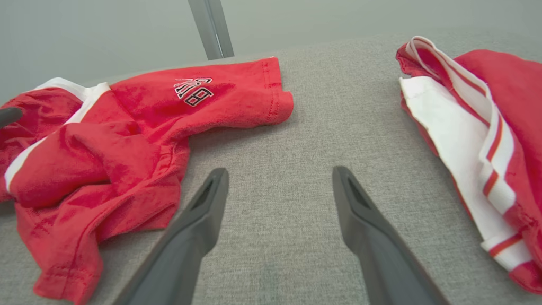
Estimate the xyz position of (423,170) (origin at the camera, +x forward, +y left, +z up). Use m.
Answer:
(0.175, -0.102, -0.012)

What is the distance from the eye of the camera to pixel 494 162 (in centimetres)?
13.7

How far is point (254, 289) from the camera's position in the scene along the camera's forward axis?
13.8 cm

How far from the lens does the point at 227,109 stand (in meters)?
0.203

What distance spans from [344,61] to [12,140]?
332 millimetres

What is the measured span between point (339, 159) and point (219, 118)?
9.6cm

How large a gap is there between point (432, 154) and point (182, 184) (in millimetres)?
182

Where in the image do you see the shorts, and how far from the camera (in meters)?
(106,150), 0.179 meters

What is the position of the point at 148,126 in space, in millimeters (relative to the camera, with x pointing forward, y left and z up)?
(243, 115, 24)

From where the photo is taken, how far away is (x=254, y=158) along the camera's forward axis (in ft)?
0.669

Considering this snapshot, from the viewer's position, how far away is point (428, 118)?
0.577 feet

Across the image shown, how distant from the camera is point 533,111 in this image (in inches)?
6.33

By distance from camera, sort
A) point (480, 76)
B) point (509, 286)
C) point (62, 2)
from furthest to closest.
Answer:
point (62, 2) > point (480, 76) > point (509, 286)

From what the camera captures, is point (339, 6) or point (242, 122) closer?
point (242, 122)

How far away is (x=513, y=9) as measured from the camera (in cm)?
60.8

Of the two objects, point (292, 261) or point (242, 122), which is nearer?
point (292, 261)

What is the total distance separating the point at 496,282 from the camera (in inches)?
4.89

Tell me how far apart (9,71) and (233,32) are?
2.193 ft
